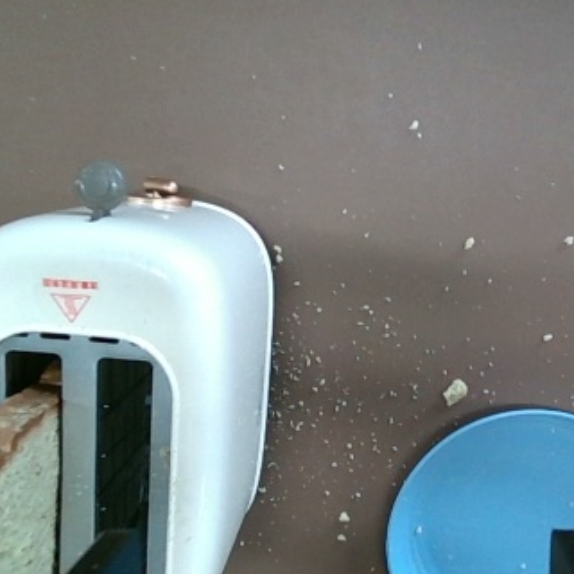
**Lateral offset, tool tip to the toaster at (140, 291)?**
10.2 cm to the left.

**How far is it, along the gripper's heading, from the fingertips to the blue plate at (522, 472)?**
The blue plate at (522, 472): 32.3 cm.

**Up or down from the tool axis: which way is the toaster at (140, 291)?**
To aim directly at the toaster at (140, 291), the end effector must shift, in its own frame, up.

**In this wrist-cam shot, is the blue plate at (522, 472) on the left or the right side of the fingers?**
From what I can see, right.

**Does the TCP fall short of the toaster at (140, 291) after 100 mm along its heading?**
yes

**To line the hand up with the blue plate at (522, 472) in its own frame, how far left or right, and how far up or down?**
Move 10.3 cm to the right and 10.2 cm down.

